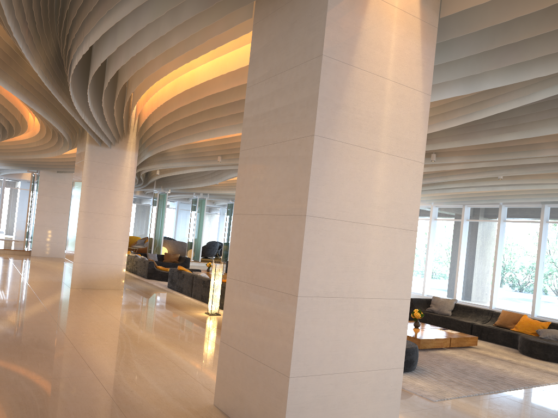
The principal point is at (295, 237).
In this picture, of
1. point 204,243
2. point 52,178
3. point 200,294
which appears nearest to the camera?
point 200,294

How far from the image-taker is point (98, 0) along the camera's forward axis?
4.68 m

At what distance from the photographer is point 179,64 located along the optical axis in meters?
6.73

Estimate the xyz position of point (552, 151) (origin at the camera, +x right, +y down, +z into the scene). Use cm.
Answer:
(416, -138, 783)

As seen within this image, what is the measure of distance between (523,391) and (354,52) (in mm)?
5057

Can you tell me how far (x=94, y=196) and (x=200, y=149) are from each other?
9.37 ft

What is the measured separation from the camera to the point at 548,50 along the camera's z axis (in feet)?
14.3

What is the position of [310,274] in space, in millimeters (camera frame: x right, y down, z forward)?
(118, 290, 3764)

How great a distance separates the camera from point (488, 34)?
15.1ft

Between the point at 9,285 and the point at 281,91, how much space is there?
9.76m

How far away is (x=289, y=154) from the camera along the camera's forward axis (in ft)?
13.1

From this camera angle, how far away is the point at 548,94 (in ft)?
17.1

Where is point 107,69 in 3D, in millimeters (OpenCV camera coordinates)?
(-2789, -2478, 7165)

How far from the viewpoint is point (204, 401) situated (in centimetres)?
477

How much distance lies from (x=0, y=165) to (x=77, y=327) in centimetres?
1614

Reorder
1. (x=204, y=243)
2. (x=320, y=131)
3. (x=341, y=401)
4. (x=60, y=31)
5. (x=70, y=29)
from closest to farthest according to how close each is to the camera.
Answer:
(x=320, y=131)
(x=341, y=401)
(x=70, y=29)
(x=60, y=31)
(x=204, y=243)

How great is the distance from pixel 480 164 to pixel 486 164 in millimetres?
118

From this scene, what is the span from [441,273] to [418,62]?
45.4 feet

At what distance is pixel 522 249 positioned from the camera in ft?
48.5

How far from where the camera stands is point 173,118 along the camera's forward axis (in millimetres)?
9434

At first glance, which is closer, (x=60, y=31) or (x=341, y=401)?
(x=341, y=401)

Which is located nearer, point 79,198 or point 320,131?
point 320,131
